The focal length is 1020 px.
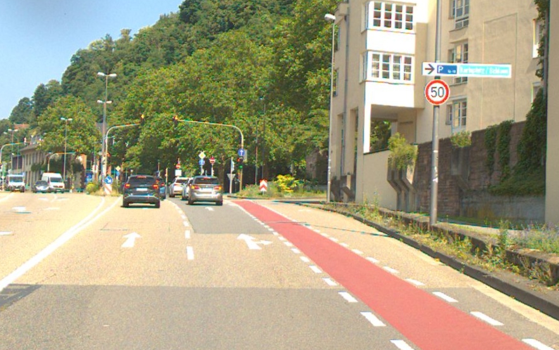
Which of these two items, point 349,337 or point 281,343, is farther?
point 349,337

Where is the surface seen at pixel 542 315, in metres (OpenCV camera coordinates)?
(2.93, 1.49, 11.54)

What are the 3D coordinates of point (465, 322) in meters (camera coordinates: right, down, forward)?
(1.97, 1.49, 10.94)

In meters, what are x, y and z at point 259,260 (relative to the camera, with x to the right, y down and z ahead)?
(-0.36, 1.46, 18.16)

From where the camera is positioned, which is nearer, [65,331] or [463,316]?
[65,331]

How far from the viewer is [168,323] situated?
10.7 m

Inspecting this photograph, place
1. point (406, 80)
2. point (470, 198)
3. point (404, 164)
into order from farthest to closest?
1. point (406, 80)
2. point (404, 164)
3. point (470, 198)

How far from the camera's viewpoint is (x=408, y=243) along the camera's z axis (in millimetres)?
23217

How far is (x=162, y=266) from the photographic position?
16.8 metres

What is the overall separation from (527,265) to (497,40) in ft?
117

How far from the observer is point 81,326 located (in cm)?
1029

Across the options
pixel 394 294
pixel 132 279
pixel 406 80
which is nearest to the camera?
pixel 394 294

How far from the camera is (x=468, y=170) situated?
38.9m

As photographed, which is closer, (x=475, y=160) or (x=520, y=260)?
(x=520, y=260)

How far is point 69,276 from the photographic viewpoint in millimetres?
15050

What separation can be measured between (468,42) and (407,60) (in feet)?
25.9

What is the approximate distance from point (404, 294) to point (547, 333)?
130 inches

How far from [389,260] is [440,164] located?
79.9ft

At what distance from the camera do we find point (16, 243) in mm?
21897

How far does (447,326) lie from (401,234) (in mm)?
15247

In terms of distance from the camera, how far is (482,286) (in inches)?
570

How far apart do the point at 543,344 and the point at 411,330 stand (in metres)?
1.46

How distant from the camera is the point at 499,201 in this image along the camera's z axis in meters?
33.6
